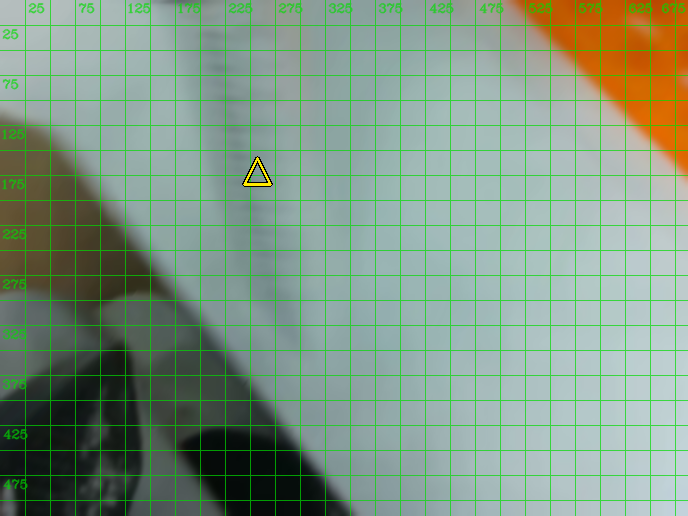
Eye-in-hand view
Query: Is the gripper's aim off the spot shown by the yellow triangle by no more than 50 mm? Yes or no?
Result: no
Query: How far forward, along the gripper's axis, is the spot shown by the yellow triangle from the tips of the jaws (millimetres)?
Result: about 274 mm
